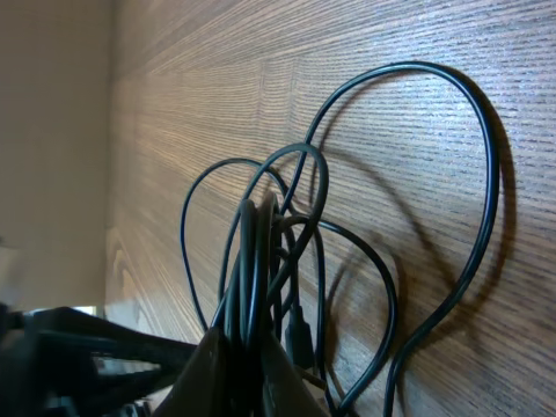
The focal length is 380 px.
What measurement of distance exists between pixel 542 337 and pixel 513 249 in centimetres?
2.6

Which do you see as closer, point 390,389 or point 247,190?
point 390,389

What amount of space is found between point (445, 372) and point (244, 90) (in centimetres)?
20.6

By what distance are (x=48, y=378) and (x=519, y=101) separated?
0.217 meters

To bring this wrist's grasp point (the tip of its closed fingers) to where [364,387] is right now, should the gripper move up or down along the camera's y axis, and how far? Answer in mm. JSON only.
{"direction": "down", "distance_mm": 47}

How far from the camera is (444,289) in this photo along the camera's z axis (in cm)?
14.3

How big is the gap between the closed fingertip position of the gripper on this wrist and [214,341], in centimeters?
1.5

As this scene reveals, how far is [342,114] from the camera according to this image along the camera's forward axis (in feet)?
0.605

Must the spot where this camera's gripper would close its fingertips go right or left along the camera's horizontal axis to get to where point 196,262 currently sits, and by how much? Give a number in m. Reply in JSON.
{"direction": "left", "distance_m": 0.068}

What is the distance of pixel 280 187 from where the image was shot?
226mm

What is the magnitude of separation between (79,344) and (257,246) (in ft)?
0.410

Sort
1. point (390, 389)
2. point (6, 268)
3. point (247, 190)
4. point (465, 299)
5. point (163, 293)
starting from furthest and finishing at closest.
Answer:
1. point (163, 293)
2. point (247, 190)
3. point (390, 389)
4. point (465, 299)
5. point (6, 268)

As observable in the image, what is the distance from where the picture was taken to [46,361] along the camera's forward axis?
0.535 feet

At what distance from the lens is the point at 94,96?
0.727 m

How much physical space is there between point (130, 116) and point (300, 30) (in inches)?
17.37

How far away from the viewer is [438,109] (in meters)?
0.143

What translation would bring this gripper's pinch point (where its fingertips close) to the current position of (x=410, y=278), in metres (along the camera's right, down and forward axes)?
(0.061, -0.007, 0.060)

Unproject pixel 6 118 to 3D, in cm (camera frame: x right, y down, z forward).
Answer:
(-50.6, -16.8, 65.1)

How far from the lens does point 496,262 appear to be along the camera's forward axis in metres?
0.128

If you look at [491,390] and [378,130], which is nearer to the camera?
[491,390]

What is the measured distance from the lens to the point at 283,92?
0.225 meters

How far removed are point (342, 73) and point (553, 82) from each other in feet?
0.293

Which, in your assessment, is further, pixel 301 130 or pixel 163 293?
pixel 163 293

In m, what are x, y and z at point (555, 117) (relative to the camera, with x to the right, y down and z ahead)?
(0.078, -0.026, 0.114)

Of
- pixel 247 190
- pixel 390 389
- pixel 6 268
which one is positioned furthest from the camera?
pixel 247 190

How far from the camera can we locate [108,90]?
2.422 ft

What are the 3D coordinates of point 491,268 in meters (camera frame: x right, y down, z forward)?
(0.069, 0.019, 0.129)
